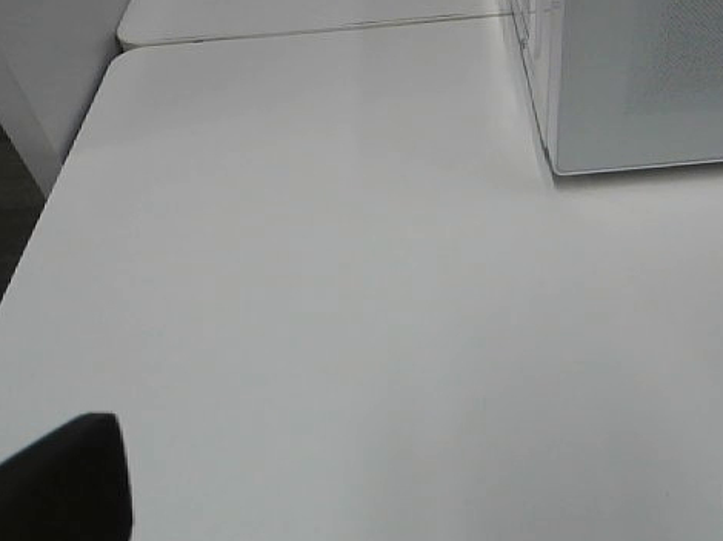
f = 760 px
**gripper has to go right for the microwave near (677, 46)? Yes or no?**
yes

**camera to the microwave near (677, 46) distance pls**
44.8 centimeters

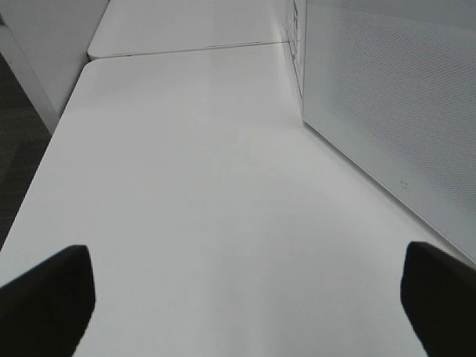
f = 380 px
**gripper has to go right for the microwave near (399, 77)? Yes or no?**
yes

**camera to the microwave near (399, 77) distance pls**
35.4 centimeters

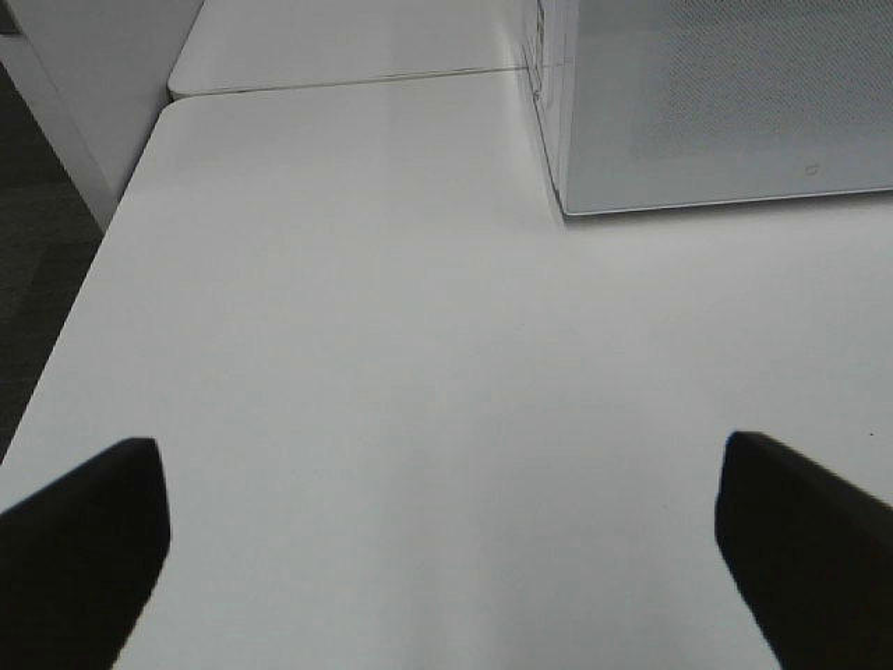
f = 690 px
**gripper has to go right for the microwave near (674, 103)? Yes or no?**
yes

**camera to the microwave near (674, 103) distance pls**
44.5 centimeters

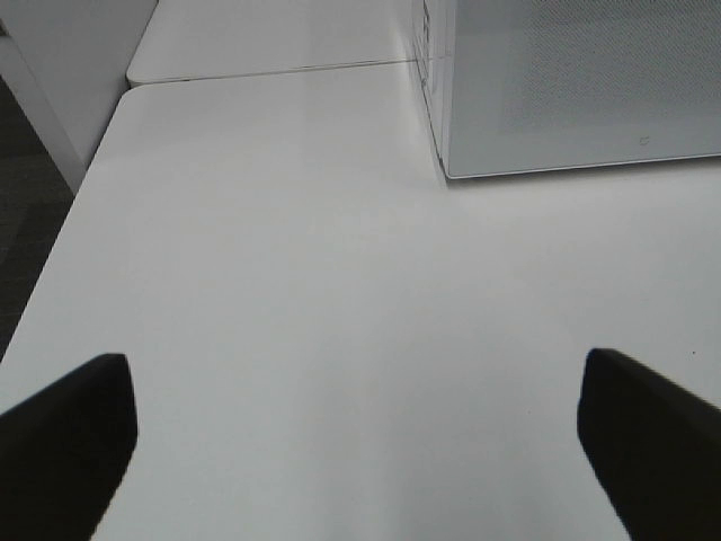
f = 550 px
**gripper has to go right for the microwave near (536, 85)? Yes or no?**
yes

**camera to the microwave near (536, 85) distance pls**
44.8 centimeters

